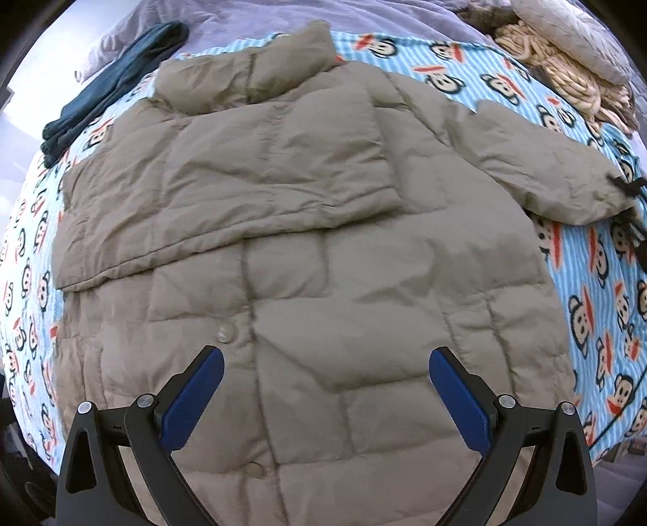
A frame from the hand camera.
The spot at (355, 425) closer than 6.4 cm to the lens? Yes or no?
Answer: no
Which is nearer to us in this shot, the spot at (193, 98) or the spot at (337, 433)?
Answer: the spot at (337, 433)
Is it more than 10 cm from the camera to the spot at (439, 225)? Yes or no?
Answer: yes
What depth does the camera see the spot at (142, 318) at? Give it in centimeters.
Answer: about 15.2 cm
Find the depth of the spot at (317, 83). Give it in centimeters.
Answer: about 20.0 cm
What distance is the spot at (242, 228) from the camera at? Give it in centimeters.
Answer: about 16.9 cm
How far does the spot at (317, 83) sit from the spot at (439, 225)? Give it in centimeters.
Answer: about 18.5 cm
